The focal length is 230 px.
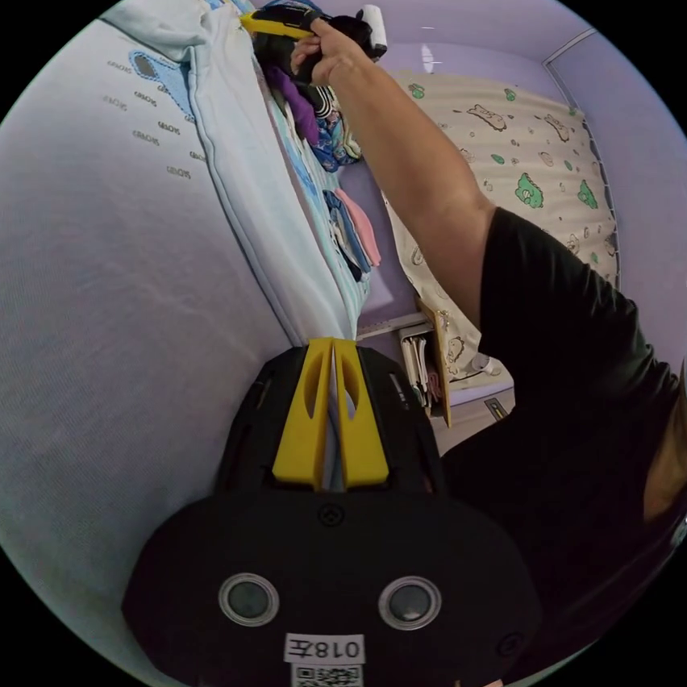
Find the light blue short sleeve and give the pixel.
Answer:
[110, 285]

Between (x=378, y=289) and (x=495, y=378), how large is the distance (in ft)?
4.035

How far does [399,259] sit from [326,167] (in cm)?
69.6

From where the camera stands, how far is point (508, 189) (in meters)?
1.029

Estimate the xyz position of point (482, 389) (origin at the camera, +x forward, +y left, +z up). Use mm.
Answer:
(1724, -1200, -400)

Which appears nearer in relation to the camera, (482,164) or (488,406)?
(482,164)

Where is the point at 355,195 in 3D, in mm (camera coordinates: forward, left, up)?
(1249, -79, 929)

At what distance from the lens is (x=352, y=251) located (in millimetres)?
899

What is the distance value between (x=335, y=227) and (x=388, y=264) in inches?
25.44

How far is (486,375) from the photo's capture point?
1618 mm

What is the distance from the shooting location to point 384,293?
1.493 meters

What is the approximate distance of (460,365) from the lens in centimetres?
157.9

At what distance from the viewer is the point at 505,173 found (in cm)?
98.6

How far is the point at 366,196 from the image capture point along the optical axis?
4.046 ft

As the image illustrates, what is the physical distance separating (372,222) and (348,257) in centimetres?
57.9

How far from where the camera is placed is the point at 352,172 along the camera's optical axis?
3.937 feet
